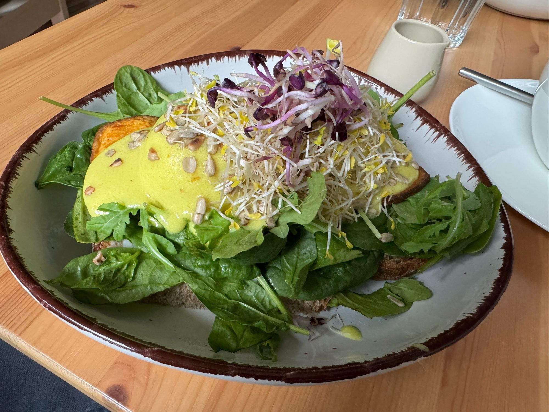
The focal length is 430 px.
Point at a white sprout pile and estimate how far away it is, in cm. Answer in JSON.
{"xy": [294, 136], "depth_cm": 19.9}
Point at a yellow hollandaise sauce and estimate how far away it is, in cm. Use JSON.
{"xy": [152, 178], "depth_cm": 20.7}
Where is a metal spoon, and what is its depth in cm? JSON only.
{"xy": [496, 85], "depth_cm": 32.1}
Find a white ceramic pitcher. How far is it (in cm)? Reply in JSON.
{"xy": [409, 56], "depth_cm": 29.3}
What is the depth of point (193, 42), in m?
0.380
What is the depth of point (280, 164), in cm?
20.2
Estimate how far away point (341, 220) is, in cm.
21.9
